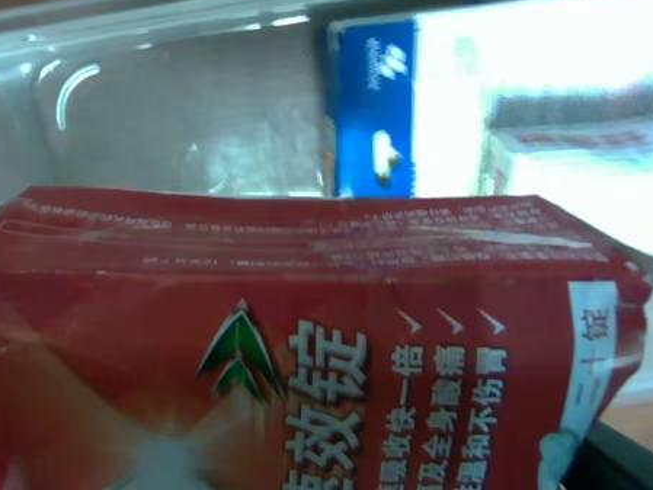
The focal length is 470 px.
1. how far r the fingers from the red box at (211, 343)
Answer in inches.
approximately 1.8 inches
